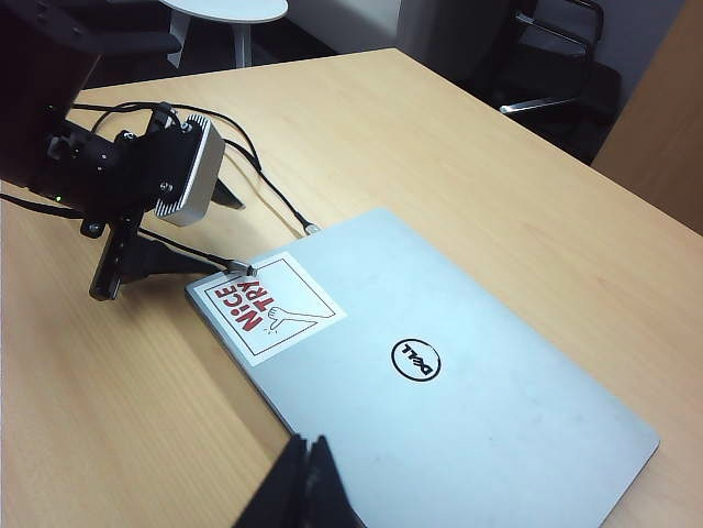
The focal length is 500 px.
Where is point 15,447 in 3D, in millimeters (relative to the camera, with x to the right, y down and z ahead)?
(-215, 116, 313)

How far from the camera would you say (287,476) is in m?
0.084

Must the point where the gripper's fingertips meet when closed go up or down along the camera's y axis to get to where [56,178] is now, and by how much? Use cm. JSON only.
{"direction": "up", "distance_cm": 9.4}

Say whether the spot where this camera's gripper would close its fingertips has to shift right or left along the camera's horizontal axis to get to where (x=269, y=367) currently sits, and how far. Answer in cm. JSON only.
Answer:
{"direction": "left", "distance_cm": 5.6}

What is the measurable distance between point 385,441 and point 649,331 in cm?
32.2

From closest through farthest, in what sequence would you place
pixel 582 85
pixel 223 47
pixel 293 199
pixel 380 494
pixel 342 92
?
pixel 380 494 < pixel 293 199 < pixel 342 92 < pixel 582 85 < pixel 223 47

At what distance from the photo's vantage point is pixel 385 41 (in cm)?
209.4

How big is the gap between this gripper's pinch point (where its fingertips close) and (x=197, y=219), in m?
0.259

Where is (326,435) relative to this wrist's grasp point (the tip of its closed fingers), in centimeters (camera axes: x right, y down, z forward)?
(-1.2, 7.9, 24.1)

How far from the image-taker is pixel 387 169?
630mm

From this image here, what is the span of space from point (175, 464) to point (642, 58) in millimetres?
2404

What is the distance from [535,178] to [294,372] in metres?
0.473

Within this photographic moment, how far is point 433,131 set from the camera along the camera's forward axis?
73.1 centimetres

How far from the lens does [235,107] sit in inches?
26.55

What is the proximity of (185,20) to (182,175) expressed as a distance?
205.8 cm

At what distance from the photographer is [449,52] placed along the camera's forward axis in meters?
2.172

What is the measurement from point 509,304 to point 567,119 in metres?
1.697

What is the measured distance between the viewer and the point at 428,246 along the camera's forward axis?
49.9 cm

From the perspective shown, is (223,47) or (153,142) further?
(223,47)

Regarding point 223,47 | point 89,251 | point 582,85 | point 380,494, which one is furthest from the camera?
point 223,47

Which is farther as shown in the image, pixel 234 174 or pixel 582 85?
pixel 582 85

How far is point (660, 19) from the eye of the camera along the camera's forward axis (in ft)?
6.524

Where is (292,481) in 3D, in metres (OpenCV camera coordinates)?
(-0.011, 0.036, 0.084)

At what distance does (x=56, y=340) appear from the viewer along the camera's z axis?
1.225 feet

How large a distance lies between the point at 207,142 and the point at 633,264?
19.56 inches

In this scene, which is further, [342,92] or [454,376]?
[342,92]

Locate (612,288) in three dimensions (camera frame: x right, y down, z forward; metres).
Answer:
(0.275, 0.028, 0.542)
